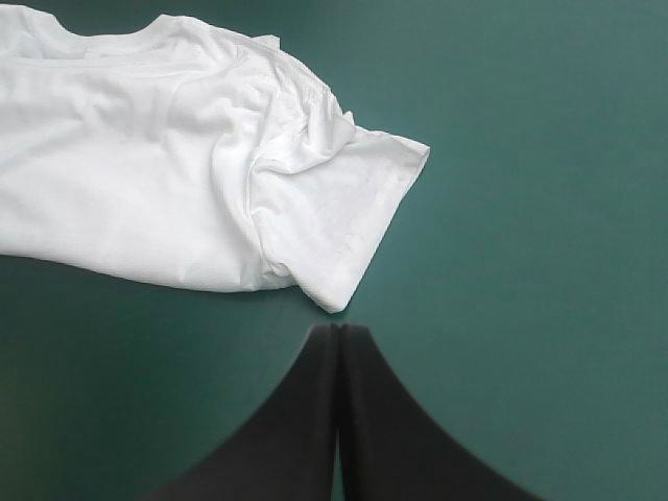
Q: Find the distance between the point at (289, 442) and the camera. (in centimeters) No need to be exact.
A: That's 7 cm.
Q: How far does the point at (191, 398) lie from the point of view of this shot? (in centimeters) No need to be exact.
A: 39 cm.
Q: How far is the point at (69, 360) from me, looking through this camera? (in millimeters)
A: It's roughly 404 mm from the lens.
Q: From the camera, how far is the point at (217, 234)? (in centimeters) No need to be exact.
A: Approximately 45 cm.
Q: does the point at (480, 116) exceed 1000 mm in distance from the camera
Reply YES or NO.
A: NO
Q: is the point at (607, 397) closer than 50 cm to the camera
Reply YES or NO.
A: YES
